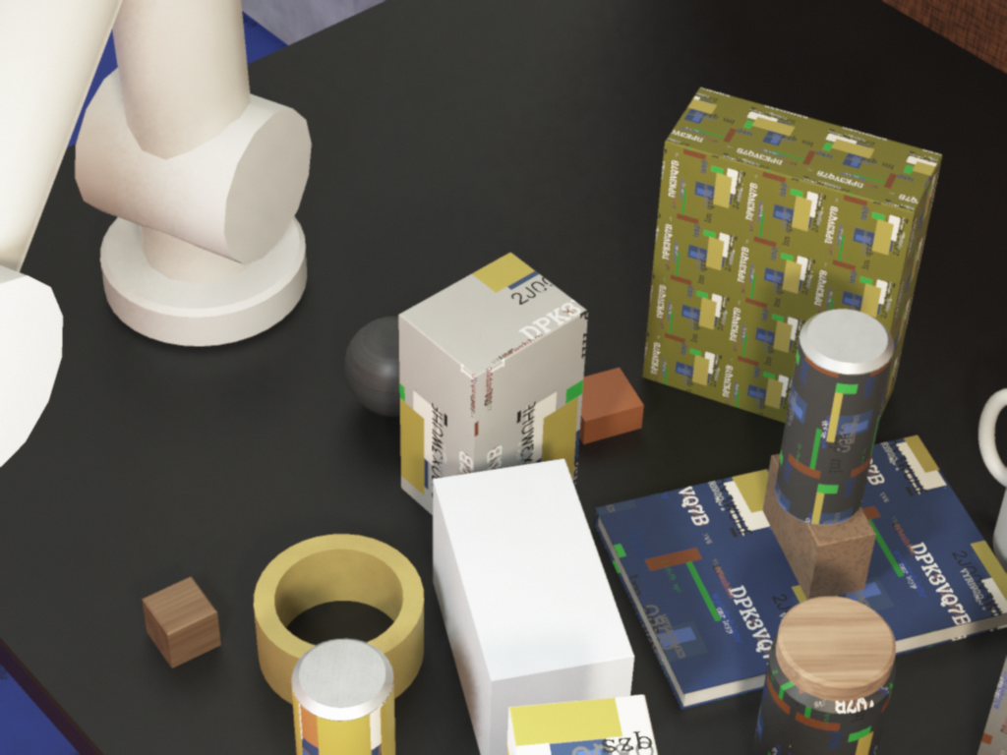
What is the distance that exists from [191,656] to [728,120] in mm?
468

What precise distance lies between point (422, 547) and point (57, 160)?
0.367m

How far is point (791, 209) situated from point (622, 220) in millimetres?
284

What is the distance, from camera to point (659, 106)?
66.44 inches

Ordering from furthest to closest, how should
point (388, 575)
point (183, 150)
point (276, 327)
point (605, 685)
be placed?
point (276, 327)
point (183, 150)
point (388, 575)
point (605, 685)

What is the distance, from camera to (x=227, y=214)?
4.568ft

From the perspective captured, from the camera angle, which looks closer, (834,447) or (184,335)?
(834,447)

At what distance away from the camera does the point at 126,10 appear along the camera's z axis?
1322 mm

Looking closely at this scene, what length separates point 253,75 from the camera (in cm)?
170.5

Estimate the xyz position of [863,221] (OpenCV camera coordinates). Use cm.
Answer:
(21.9, -9.5, 129.9)

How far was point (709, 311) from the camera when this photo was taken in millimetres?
1400

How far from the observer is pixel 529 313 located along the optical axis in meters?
1.282

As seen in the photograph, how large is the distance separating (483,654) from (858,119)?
686mm

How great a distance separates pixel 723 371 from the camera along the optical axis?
142.9 cm

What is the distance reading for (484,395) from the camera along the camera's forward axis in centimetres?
126.0

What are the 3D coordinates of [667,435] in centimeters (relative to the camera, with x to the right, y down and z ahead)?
(10.9, 3.8, 142.7)

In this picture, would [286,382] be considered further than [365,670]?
Yes
